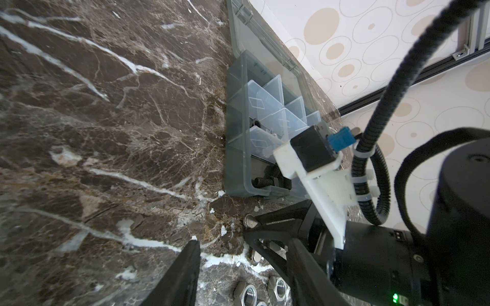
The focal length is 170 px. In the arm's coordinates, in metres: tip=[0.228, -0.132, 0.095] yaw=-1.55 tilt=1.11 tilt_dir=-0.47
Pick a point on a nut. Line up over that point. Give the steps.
Nut: at (249, 221)
Spot straight below the gripper: (170, 248)
Offset right in the picture ≈ 0.098 m
Offset up in the picture ≈ 0.027 m
Picture right, in the arm's axes = (cos(yaw), sin(yaw)) = (cos(-1.55), sin(-1.55)) = (0.021, -1.000)
Picture up, in the arm's axes = (-sin(yaw), cos(yaw)) = (1.000, 0.021)
Move = offset right * picture right + offset up * picture up = 0.098 * (0.021, -1.000) + 0.027 * (1.000, 0.021) = (0.029, -0.097) m
Target = tip + move = (0.228, -0.132) + (0.029, -0.097) = (0.257, -0.229) m
Distance to move = sqrt(0.029^2 + (-0.097)^2) = 0.101 m
Lined up before the move (within 0.02 m)? 0.101 >= 0.02, so no
